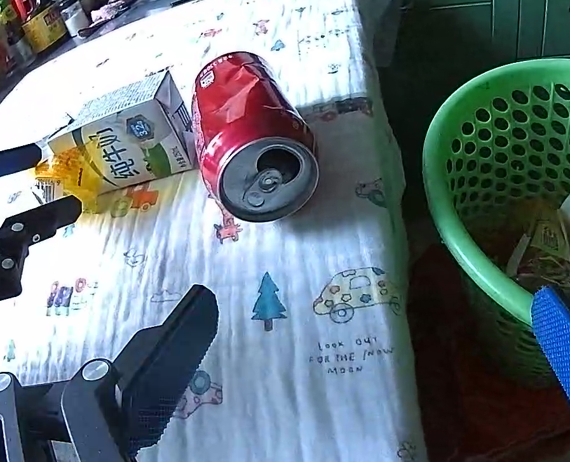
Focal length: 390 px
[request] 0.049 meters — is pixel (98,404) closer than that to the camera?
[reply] No
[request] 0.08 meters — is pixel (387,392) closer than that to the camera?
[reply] No
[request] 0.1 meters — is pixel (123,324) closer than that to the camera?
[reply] No
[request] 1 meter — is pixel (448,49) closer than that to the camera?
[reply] Yes
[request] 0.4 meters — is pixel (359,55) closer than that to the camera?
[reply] Yes
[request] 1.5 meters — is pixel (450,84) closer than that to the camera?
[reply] Yes
